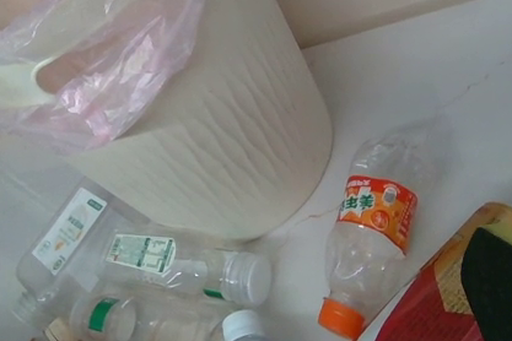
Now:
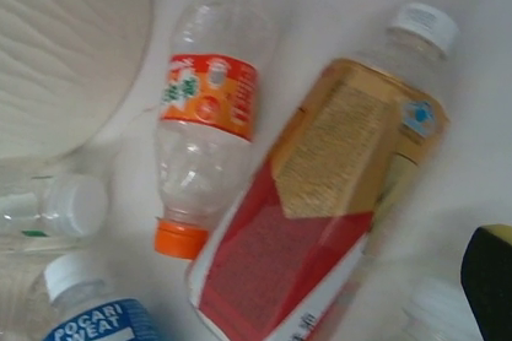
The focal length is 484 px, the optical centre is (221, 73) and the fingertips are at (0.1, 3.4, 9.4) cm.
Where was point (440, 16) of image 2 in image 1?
out of view
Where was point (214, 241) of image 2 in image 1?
[380, 318]
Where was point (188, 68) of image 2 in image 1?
[366, 186]
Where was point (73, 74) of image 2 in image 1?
[276, 179]
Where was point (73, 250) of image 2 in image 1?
[245, 309]
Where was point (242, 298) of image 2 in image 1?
out of view
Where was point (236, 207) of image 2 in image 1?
[400, 297]
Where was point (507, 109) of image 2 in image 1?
out of view
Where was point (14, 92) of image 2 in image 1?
[239, 180]
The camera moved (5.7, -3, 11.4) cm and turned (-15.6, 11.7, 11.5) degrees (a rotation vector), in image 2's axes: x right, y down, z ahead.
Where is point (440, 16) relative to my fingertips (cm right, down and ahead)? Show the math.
Same point in image 1: out of view, so can't triangulate
Depth by eye ≈ 23.5 cm
Right of the camera = (x - centre x) · depth / focal length = (440 - 221) · 23.5 / 484 = 10.6 cm
Down from the camera = (y - centre y) · depth / focal length = (16 - 73) · 23.5 / 484 = -2.8 cm
Offset = (right, down, depth) - fingertips = (10.6, -2.8, 23.5) - (0.1, 3.4, 9.4) = (10.5, -6.2, 14.1) cm
Between the fingers? no
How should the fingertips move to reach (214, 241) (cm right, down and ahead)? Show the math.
Same point in image 1: (380, 318)
Lens distortion: small
With the camera's turn undone = (380, 318) rotated by (15.6, -11.7, -11.5) degrees = (295, 140)
Shift in y = 140 - 241 = -101 px
Pixels from centre = 140 - 73 = 67 px
Depth = (focal length · move down - pixels from centre · move ahead) / shift = (484 · (-3) - 67 · 11.4) / (-101) = (-1452 - 763.8) / (-101) = -2215.8 / (-101) = 21.9 cm
Right of the camera = (x - centre x) · depth / focal length = (214 - 221) · 21.9 / 484 = -0.3 cm
Down from the camera = (y - centre y) · depth / focal length = (241 - 73) · 21.9 / 484 = 7.6 cm
Offset = (right, down, depth) - fingertips = (-0.3, 7.6, 21.9) - (0.1, 3.4, 9.4) = (-0.4, 4.2, 12.5) cm
Between the fingers? no
